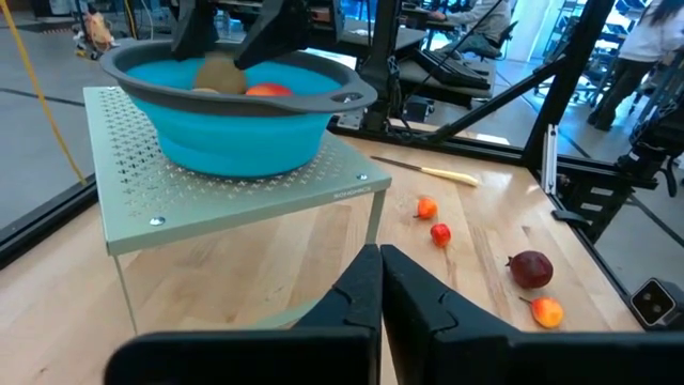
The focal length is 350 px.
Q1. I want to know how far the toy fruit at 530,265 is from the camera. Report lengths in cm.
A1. around 43.0 cm

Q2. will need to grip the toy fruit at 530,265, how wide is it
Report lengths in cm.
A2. around 4.7 cm

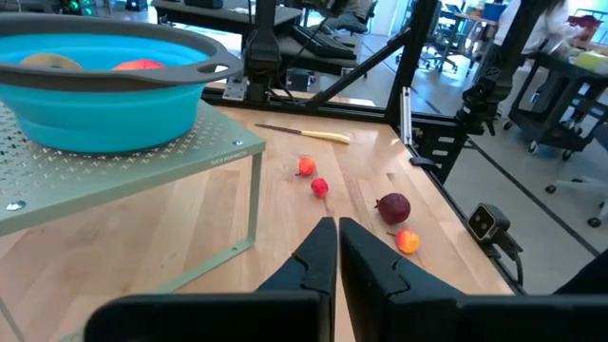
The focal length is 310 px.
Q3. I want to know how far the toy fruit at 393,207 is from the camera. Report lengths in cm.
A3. around 46.3 cm

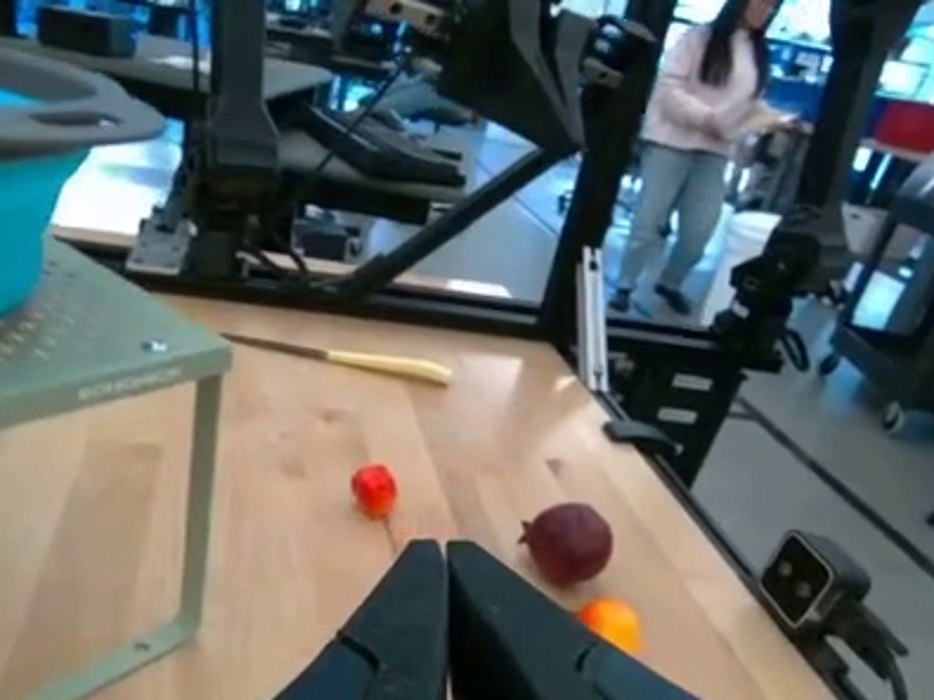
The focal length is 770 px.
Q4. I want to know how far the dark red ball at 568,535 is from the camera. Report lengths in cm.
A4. around 43.9 cm

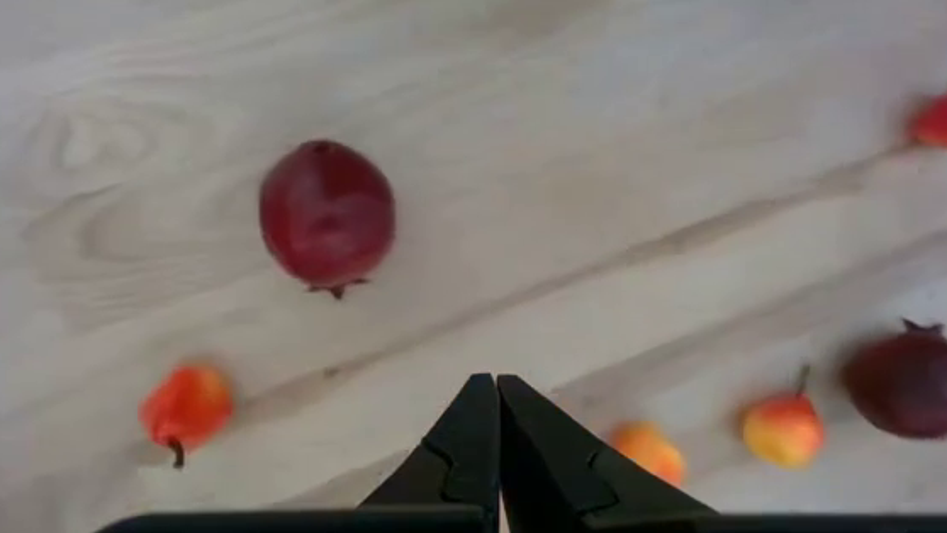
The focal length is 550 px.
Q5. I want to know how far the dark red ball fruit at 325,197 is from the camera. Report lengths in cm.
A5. around 17.0 cm

